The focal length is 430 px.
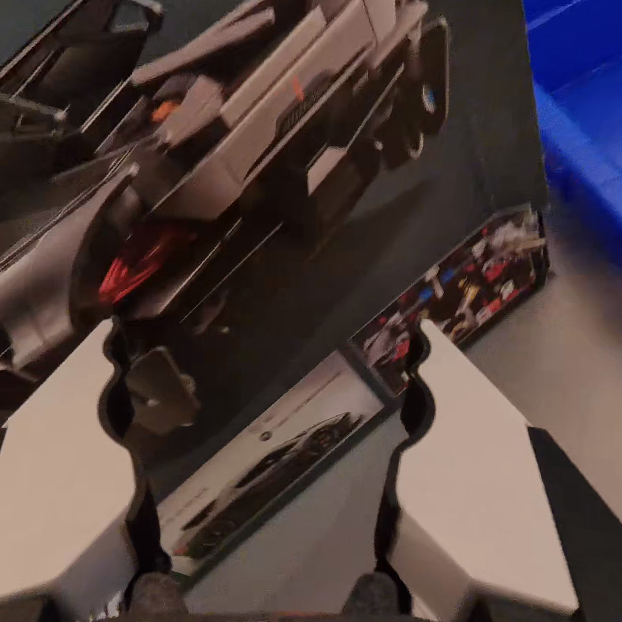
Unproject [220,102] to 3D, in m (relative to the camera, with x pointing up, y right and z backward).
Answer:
(0.061, -0.029, -0.133)

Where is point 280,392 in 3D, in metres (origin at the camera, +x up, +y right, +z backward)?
(-0.040, -0.016, -0.196)

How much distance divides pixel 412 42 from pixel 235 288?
0.326ft

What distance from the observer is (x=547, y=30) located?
31.7cm

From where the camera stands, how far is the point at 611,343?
0.221 m

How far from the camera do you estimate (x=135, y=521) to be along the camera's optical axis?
6.3 cm

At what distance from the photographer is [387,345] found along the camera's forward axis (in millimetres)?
217

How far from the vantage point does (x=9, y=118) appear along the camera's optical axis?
115 millimetres

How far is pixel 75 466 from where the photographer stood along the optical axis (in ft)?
0.230

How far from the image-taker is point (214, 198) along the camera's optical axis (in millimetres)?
144

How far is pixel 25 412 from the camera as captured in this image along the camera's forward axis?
3.19 inches

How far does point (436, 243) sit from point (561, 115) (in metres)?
0.114

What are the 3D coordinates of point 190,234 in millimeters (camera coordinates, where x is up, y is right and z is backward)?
(25, -43, -146)

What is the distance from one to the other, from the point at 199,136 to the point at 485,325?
0.184 metres

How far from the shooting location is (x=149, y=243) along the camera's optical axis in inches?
5.54
